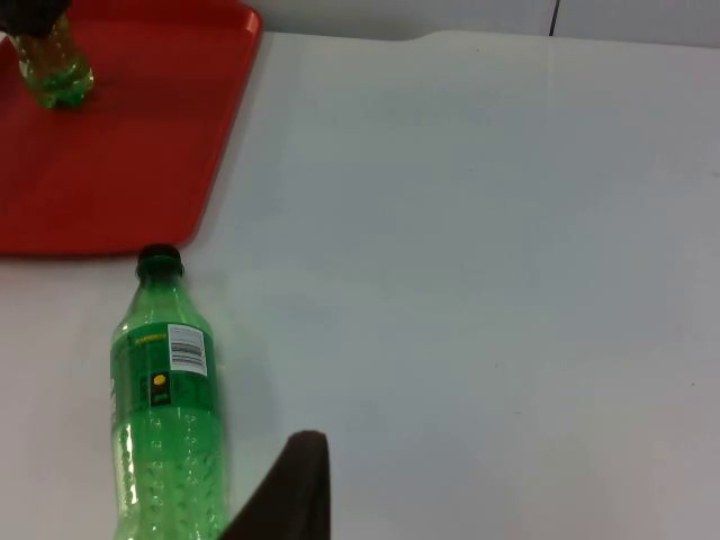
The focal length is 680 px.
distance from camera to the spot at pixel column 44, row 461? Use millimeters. I'd say 415 mm.
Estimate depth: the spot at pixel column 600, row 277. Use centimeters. Approximately 50.1 cm.
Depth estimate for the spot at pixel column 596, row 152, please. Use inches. Roughly 23.2 in from the viewpoint.
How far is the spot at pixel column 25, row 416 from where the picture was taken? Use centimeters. Looks like 43.5 cm.
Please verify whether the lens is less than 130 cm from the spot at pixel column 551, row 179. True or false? True
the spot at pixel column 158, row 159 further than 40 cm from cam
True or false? True
